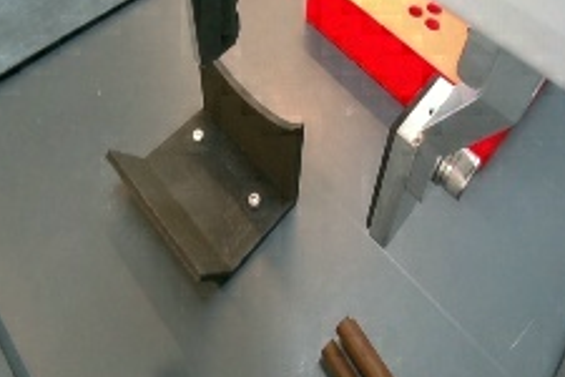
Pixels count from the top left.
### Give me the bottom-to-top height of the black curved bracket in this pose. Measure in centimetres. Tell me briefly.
The black curved bracket stands 5.9 cm high.

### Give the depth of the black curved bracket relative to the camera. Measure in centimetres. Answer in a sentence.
The camera's distance to the black curved bracket comes out to 34.5 cm.

